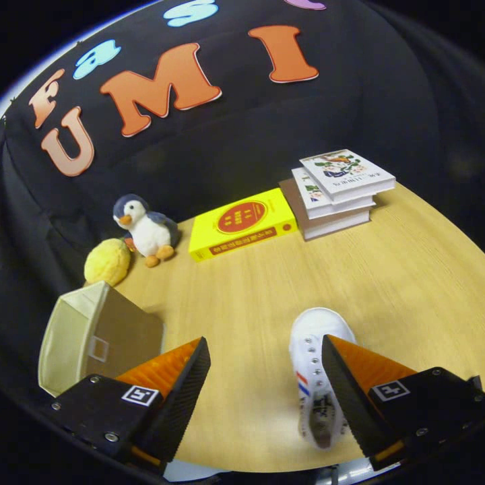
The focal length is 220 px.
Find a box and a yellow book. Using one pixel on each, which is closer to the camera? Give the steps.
Box: at (104, 334), depth: about 23.5 cm
Yellow book: at (250, 221), depth: about 50.7 cm
Compare the depths: 23.5 < 50.7
Answer: box
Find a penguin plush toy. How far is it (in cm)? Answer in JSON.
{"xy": [155, 233], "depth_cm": 54.1}
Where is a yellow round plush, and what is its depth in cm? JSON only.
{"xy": [107, 263], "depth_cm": 51.6}
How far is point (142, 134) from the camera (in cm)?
56.3
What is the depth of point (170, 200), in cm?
77.0
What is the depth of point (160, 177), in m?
0.69
